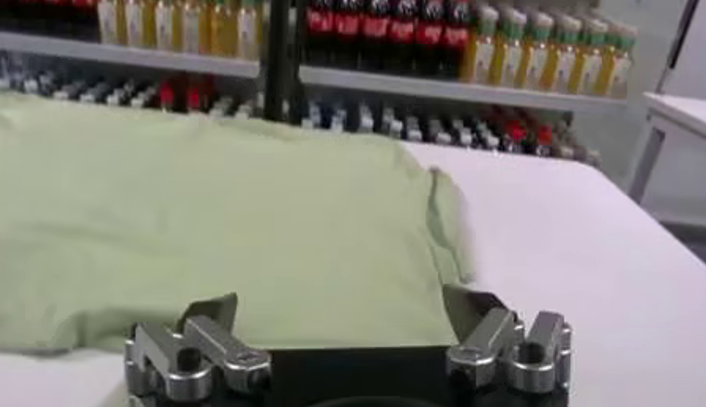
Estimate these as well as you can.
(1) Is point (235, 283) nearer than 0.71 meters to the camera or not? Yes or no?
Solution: yes
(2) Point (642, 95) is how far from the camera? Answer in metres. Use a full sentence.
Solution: Point (642, 95) is at a depth of 1.35 meters.
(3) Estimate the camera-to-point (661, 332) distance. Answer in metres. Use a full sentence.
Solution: From the lens, point (661, 332) is about 0.38 meters away.
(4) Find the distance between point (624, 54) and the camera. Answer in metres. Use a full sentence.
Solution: In camera coordinates, point (624, 54) has a depth of 1.37 meters.
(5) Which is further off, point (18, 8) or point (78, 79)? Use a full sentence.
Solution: Depth comparison of point (18, 8) and point (78, 79): the farther is point (78, 79).
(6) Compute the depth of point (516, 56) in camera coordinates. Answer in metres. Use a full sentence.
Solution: Relative to the camera, point (516, 56) sits at a depth of 1.37 meters.
